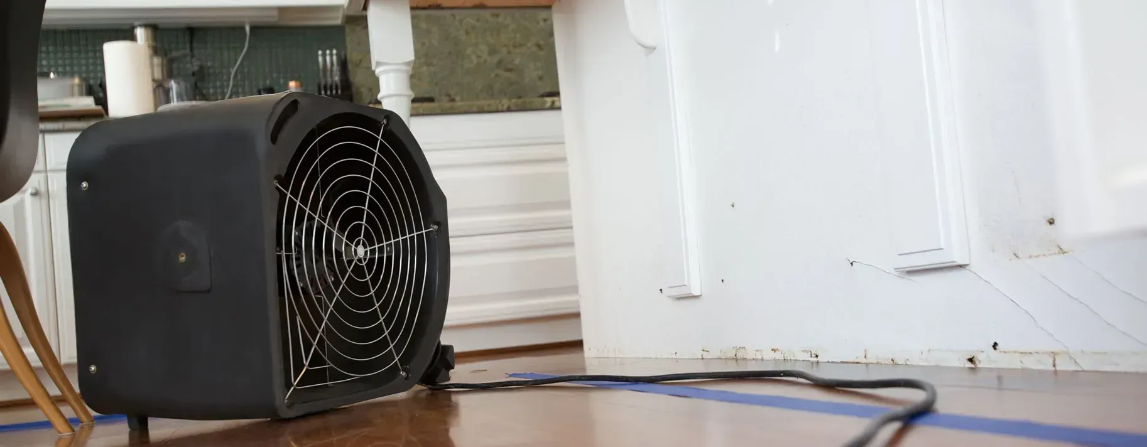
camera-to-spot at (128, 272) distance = 274 cm
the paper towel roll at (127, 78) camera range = 492 cm
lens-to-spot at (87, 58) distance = 514 cm
